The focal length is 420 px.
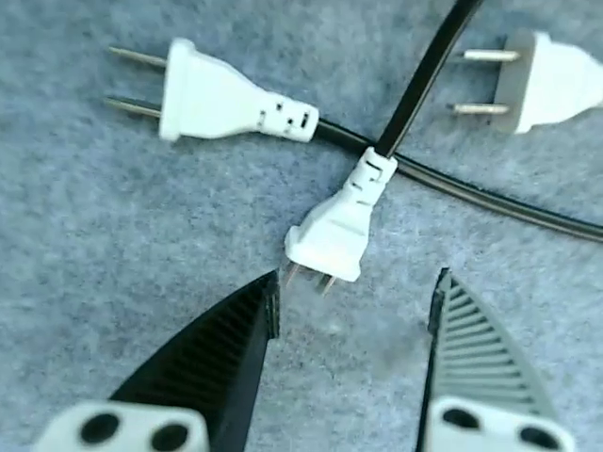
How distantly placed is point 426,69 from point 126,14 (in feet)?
0.247

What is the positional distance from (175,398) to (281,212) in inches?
2.52

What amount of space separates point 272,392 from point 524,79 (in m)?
0.141

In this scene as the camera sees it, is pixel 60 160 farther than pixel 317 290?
No

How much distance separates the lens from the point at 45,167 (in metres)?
0.122

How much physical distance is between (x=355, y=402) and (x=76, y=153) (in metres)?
0.139

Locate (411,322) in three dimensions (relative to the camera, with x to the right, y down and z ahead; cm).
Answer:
(4.0, 3.5, 15.5)

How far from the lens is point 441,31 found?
4.15 inches

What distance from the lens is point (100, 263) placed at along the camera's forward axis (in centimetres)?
13.9

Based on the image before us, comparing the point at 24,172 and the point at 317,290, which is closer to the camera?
the point at 24,172

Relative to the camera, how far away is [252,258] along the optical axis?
14.0cm

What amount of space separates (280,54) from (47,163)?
7.3 centimetres

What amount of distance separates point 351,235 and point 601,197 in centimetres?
7.9

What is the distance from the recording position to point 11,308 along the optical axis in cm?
14.8

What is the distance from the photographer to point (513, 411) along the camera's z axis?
7.7 centimetres

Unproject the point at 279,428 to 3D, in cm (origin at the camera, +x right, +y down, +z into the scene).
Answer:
(-1.0, 8.8, 18.5)

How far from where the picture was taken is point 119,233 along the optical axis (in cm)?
13.4

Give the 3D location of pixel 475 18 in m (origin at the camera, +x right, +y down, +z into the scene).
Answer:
(0.043, -0.052, 0.106)

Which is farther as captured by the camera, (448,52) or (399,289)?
(399,289)

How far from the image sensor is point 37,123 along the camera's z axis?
0.382ft

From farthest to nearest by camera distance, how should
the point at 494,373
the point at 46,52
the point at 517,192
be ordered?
the point at 517,192, the point at 46,52, the point at 494,373

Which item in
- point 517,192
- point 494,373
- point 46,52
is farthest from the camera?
point 517,192

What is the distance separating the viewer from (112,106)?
11.5cm
